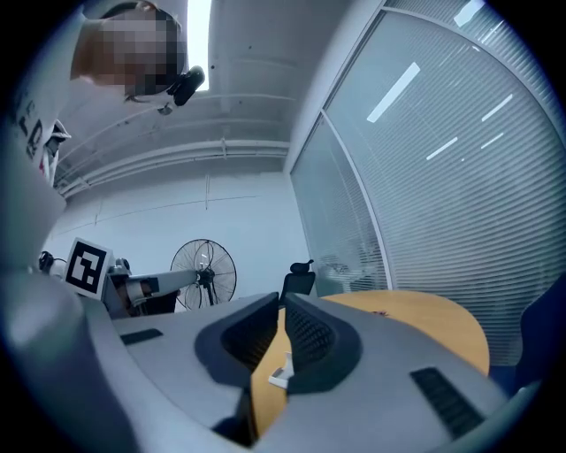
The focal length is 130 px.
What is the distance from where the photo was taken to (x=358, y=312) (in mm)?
66

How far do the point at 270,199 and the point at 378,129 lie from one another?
1.695 metres

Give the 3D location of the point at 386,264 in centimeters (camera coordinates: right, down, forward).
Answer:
(65.2, 25.0, 72.1)

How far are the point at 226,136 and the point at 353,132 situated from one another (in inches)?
85.80

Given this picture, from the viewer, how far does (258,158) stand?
2349 mm

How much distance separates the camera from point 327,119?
1.041 m

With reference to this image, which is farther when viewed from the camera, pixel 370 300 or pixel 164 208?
pixel 164 208

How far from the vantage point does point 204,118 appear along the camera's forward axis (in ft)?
5.524

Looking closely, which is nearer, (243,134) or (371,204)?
(371,204)

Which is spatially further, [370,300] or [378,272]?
[378,272]

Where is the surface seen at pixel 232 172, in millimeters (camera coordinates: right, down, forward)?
(-921, -928, 2119)

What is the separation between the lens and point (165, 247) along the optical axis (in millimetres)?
1512

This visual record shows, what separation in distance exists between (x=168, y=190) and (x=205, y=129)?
1.307 meters

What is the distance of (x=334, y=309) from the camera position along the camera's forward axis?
7.3 centimetres

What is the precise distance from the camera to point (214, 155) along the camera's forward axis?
1697mm

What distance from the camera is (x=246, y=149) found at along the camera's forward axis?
1.834 metres

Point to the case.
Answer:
[281,375]

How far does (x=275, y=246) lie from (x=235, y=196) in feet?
3.279
